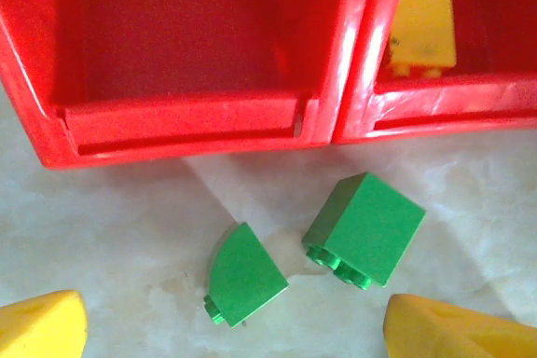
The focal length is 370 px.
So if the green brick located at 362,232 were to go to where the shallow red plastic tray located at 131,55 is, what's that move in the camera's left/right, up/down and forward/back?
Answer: left by 4.1 inches, up by 3.3 inches and forward by 1.2 inches
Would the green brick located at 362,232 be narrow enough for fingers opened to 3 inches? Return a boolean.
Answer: true
